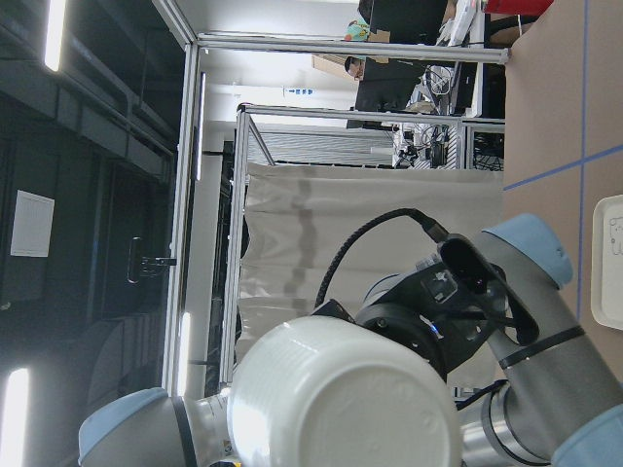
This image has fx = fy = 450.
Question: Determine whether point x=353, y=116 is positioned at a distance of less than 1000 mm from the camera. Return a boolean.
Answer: false

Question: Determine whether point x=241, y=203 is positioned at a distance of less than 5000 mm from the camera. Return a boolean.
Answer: true

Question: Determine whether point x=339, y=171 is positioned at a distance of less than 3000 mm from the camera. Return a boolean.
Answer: true

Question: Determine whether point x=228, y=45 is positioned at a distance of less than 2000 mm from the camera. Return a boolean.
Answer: true

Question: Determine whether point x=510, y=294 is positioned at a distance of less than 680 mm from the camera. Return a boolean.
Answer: true

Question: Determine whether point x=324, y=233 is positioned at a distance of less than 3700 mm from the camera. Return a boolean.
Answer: true

